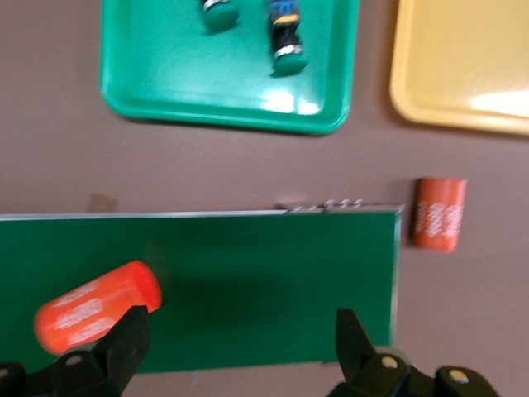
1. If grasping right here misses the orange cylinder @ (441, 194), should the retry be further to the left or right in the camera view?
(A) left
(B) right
B
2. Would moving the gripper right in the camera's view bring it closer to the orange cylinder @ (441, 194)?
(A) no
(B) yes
B
